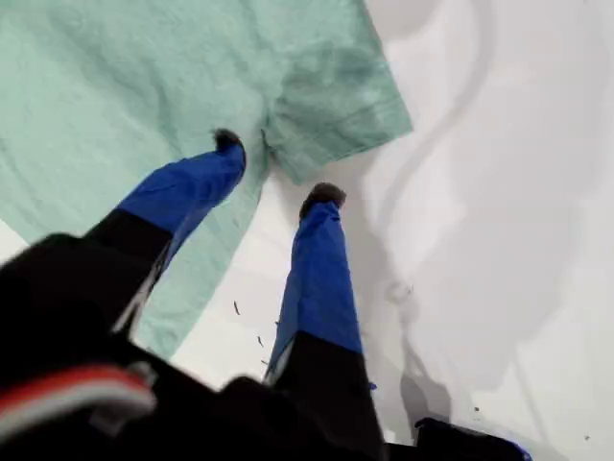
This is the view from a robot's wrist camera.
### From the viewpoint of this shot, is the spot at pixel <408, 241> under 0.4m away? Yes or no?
Yes

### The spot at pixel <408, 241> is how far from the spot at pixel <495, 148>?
It comes to 72mm.

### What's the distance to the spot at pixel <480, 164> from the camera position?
Roughly 254mm.

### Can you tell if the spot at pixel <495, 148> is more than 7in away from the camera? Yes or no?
Yes

